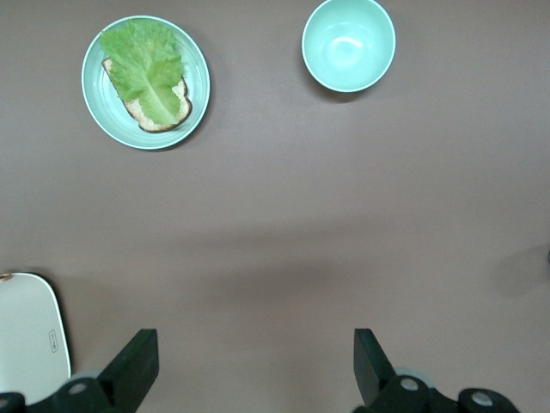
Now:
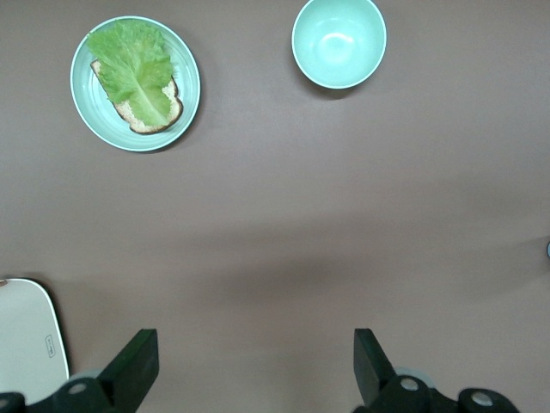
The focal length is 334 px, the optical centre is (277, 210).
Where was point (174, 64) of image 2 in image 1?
[184, 63]
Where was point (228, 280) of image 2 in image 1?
[231, 279]
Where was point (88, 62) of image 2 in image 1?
[99, 60]
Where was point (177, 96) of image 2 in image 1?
[186, 96]
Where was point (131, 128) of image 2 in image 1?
[139, 126]
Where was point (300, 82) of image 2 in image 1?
[308, 84]
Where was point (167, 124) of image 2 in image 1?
[176, 123]
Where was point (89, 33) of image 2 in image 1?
[102, 32]
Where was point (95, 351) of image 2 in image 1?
[97, 347]
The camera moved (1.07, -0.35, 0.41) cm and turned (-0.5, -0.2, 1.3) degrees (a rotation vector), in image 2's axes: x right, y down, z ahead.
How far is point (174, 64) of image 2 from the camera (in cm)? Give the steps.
Same point in image 1: (184, 63)
Lens distortion: small
With the camera's turn undone = (184, 63) rotated by (0.5, 0.2, -1.3) degrees = (182, 62)
Disparity in x = 182 - 174 = 8 px, too small to triangulate
Depth by eye ≈ 52.0 cm
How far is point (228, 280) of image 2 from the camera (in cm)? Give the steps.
Same point in image 1: (231, 279)
Lens distortion: small
With the camera's turn undone = (231, 279) rotated by (0.5, 0.2, -1.3) degrees = (234, 277)
Disparity in x = 234 - 228 = 6 px, too small to triangulate
Depth by eye ≈ 58.7 cm
